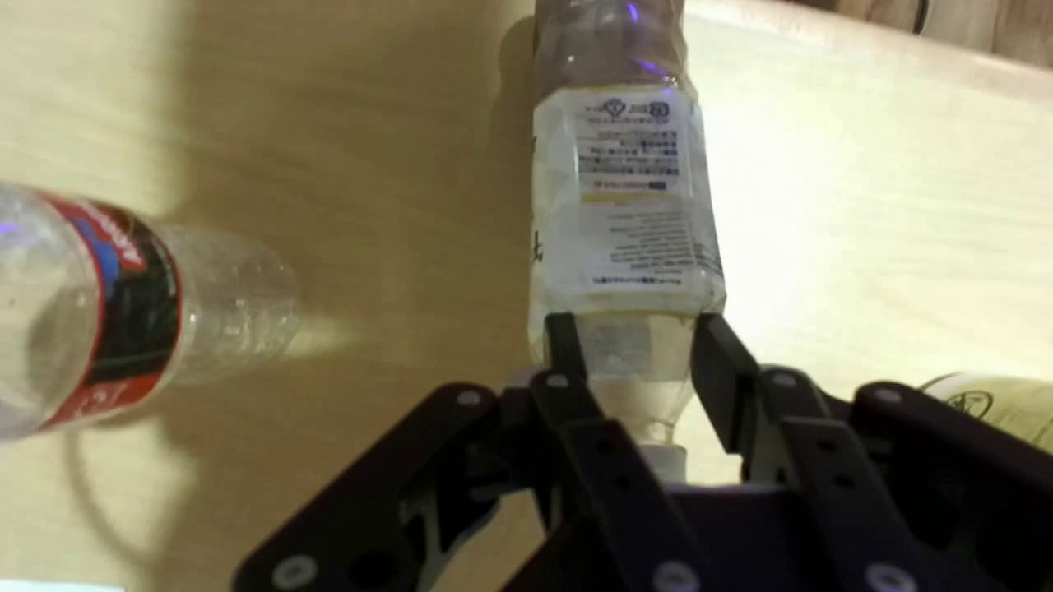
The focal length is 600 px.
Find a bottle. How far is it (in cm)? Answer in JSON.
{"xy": [627, 272], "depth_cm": 16.7}
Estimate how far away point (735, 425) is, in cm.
14.7
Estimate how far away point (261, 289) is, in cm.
26.0
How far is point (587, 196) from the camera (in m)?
0.180
